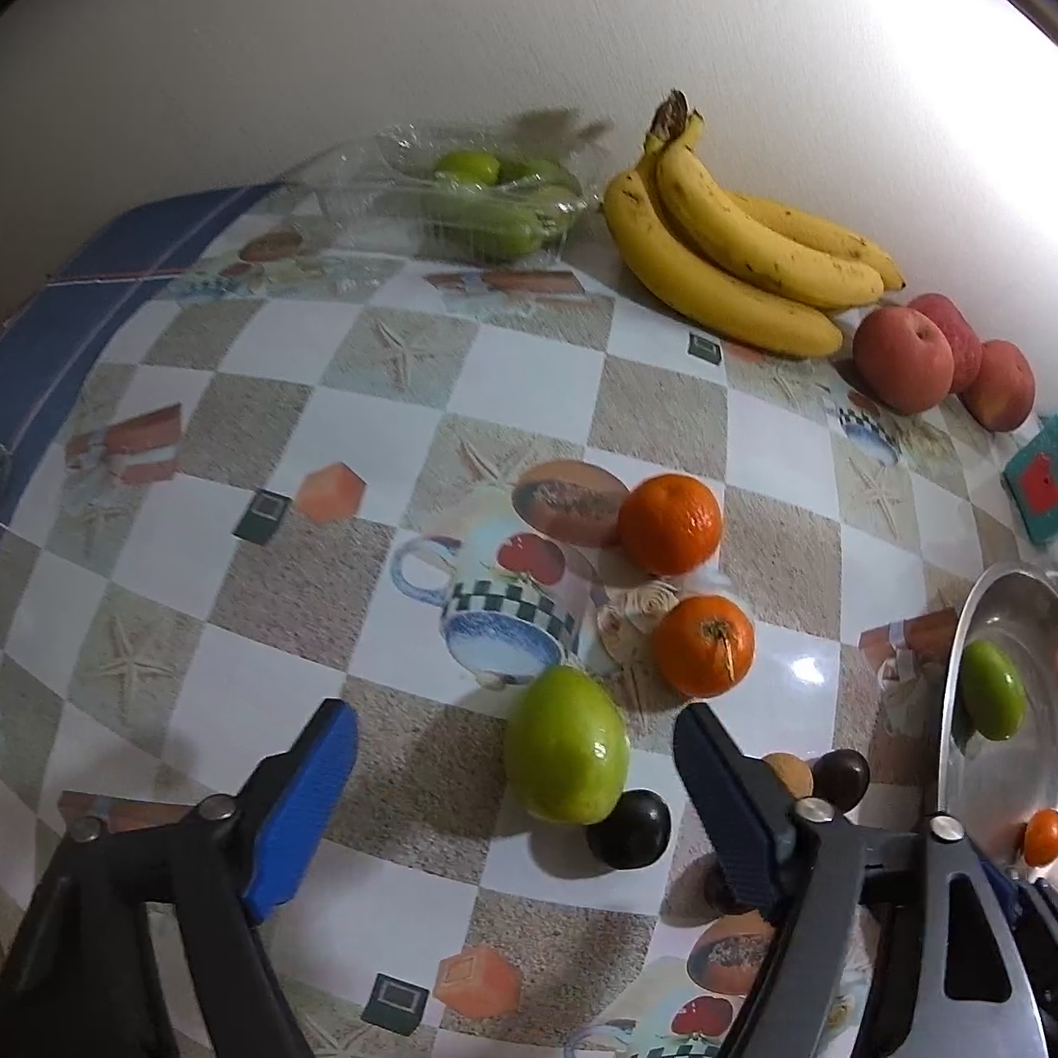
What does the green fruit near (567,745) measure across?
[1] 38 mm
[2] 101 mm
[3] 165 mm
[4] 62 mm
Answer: 1
